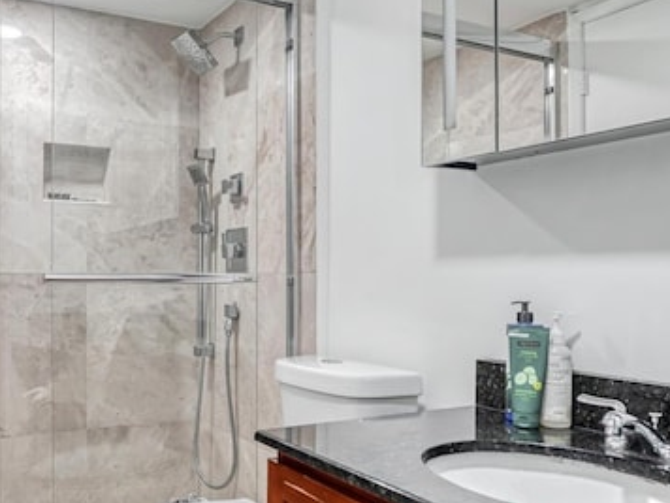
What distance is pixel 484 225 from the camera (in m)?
1.65

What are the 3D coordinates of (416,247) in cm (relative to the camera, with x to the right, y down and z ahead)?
(21, -1, 185)

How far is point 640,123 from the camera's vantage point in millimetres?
1231

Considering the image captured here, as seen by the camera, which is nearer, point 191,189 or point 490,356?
point 490,356

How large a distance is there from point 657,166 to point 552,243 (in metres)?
0.25

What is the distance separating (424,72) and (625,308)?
0.75 m

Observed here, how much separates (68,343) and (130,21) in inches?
40.0

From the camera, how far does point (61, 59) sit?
1.94 metres

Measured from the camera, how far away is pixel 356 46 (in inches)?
83.1

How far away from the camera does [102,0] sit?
2007mm

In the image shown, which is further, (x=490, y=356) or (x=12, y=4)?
(x=12, y=4)

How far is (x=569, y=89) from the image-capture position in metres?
1.36

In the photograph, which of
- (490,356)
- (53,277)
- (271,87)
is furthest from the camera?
(271,87)

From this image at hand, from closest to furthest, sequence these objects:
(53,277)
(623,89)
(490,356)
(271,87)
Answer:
(623,89) → (490,356) → (53,277) → (271,87)

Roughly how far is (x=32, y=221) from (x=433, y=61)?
1209 mm

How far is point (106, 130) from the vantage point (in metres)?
2.00

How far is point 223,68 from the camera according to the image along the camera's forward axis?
7.34 ft

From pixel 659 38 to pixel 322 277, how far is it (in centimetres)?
121

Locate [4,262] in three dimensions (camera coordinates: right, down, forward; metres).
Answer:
(-1.03, 0.03, 2.00)

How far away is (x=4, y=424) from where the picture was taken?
83.1 inches

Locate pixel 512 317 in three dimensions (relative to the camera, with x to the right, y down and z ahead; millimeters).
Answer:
(389, 150, 1579)

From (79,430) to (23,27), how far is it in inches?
48.8

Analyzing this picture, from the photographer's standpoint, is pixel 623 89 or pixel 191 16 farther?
pixel 191 16
